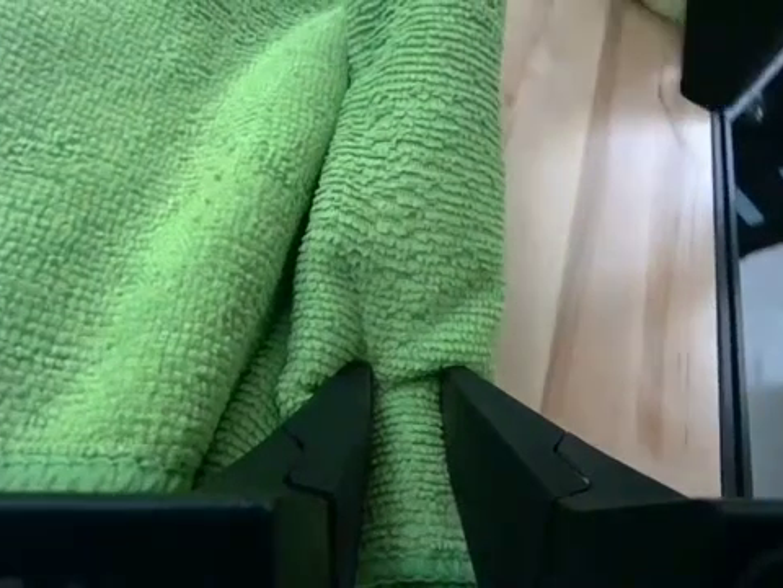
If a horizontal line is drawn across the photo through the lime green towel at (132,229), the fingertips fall below it.
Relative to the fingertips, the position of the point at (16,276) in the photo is higher.
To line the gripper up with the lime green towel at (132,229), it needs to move 5.7 cm left.
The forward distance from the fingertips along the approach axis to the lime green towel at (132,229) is 0.8 cm.
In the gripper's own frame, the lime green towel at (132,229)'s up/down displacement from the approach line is 3.2 cm up.
